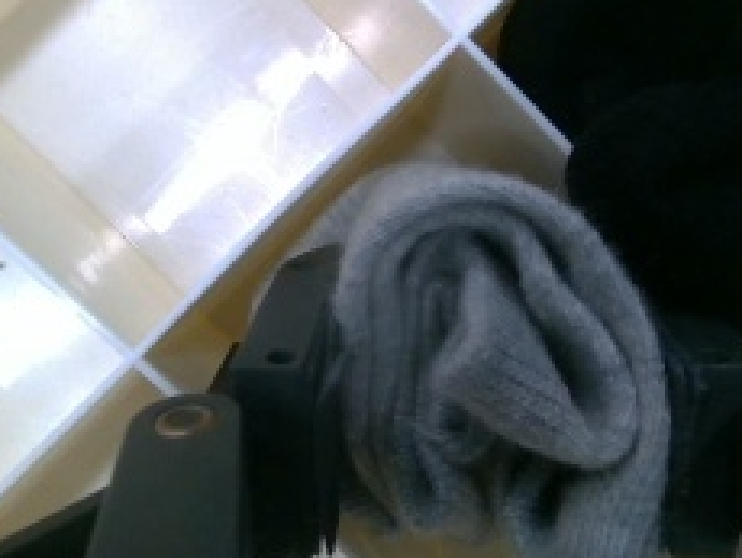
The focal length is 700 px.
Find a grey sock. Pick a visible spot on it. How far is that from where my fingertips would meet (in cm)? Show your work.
Where the fingertips would meet: pixel (463, 304), depth ≈ 11.4 cm
Grey sock: pixel (501, 369), depth ≈ 6.2 cm
Forward = object depth − fingertip depth = 6.2 − 11.4 = -5.2 cm
Right of the fingertips ≈ -0.1 cm
Down from the fingertips ≈ 0.2 cm
Straight-line distance = √(forward² + right² + down²) = √((-5.2)² + (-0.1)² + 0.2²) = 5.2 cm
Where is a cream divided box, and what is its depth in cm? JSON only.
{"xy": [72, 72], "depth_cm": 12.7}
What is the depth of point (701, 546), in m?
0.066
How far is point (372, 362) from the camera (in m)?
0.070
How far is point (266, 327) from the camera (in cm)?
7.1
